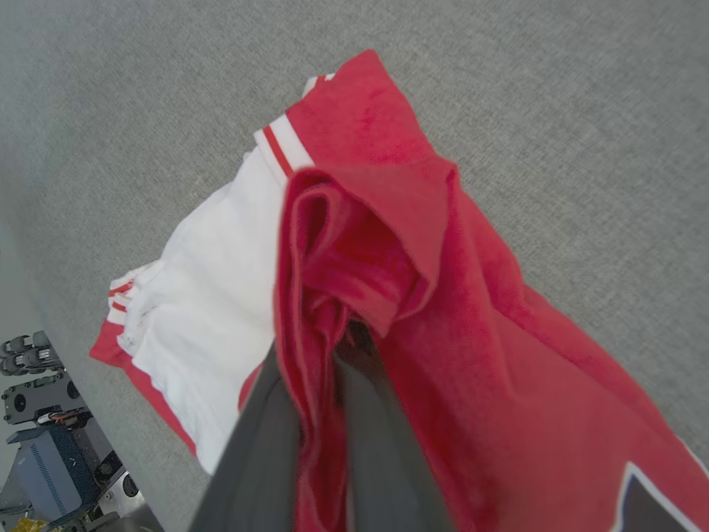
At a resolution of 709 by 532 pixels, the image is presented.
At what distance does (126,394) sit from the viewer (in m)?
0.193

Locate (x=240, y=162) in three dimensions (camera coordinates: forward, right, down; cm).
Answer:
(17.4, -5.6, -5.1)

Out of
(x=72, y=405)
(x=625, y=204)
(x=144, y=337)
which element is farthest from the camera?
(x=72, y=405)

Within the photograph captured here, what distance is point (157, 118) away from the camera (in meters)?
0.190

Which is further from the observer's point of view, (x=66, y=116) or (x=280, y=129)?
(x=66, y=116)

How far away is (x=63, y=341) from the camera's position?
0.212 meters

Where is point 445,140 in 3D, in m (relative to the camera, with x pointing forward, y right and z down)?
(0.154, 0.037, -0.051)

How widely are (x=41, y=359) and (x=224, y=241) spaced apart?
0.440 m

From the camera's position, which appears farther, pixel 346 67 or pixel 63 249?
pixel 63 249

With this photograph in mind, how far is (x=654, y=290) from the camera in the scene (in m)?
0.135

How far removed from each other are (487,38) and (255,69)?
106 mm

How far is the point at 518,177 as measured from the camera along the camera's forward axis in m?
0.147

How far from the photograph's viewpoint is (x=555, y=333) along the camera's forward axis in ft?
0.439

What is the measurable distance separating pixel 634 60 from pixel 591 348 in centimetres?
10.8

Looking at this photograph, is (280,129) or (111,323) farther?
(111,323)

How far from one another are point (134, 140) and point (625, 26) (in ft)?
0.773

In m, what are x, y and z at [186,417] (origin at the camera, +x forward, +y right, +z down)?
(0.155, -0.076, 0.069)

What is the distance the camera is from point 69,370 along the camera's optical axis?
211mm

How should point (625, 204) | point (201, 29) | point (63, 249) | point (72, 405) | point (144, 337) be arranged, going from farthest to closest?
point (72, 405) → point (63, 249) → point (201, 29) → point (144, 337) → point (625, 204)

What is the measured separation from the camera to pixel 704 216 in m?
0.135

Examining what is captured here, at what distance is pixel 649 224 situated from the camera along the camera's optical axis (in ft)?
0.451

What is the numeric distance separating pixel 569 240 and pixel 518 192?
25 millimetres

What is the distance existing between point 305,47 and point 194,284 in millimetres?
125
